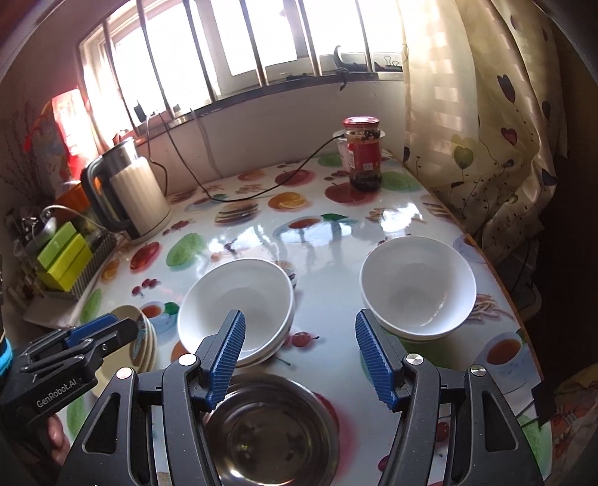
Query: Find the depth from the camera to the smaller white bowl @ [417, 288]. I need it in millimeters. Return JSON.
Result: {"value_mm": 215}
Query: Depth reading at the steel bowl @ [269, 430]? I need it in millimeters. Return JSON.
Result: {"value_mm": 159}
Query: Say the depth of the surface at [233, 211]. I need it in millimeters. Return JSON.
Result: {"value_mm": 455}
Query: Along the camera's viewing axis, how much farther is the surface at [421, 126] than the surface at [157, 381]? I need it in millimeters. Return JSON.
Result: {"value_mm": 344}
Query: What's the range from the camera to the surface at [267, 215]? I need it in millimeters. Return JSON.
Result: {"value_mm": 414}
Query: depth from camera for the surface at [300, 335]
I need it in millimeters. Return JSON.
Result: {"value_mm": 232}
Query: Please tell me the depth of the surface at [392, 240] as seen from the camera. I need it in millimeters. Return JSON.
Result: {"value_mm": 218}
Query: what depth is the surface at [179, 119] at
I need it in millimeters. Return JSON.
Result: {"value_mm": 498}
